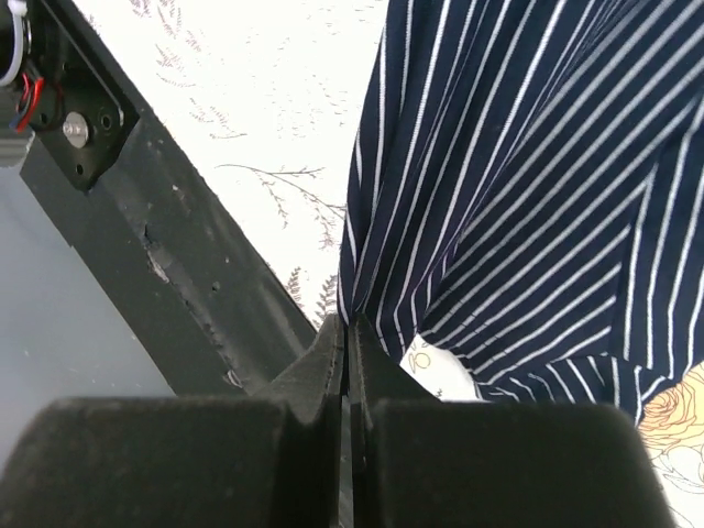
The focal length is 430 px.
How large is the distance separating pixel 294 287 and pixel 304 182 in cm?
5.3

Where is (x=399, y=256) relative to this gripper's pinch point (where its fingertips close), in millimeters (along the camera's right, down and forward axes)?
(19, -24, 8)

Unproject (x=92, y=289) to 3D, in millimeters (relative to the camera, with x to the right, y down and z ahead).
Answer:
(-176, 14, 291)

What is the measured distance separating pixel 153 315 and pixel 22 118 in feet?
0.487

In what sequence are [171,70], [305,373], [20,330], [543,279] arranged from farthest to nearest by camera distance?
[20,330], [171,70], [543,279], [305,373]

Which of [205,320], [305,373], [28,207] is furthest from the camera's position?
[28,207]

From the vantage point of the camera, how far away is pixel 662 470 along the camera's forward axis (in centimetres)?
16.4

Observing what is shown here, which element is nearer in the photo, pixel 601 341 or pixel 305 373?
pixel 305 373

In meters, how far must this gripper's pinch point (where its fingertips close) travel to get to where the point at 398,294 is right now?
0.024

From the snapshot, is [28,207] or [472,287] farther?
[28,207]

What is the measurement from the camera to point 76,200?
0.908 ft

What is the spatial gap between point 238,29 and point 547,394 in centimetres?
20.4

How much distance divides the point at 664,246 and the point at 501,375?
73 millimetres

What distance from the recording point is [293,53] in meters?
0.187

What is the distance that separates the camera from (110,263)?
0.276m

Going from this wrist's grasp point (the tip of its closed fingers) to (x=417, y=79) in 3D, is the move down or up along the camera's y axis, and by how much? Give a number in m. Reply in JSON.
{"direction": "up", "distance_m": 0.079}

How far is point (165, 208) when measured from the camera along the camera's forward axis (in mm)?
244

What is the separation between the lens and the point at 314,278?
211mm

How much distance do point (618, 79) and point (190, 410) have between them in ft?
0.508

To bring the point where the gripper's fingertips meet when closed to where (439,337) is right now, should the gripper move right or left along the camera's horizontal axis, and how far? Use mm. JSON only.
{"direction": "right", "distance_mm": 38}

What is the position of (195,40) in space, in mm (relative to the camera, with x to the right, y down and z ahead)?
(-76, -110, 207)

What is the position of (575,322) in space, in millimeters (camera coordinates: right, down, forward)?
(80, 19, 154)

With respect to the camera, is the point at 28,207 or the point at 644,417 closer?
the point at 644,417

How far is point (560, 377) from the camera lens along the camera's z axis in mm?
159

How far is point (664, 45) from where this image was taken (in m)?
0.127

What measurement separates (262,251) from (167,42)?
0.114 metres

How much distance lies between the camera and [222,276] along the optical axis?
238 millimetres
